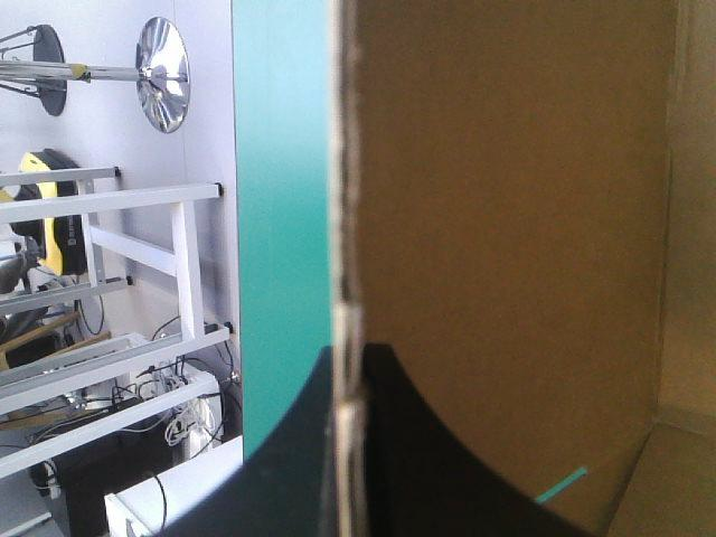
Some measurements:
Compute the depth of the spot at (383, 441) in camera coordinates. approx. 80mm
Compute the depth of the spot at (413, 511) in camera coordinates. approx. 62mm
Compute the depth of the spot at (317, 431) in camera coordinates. approx. 82mm
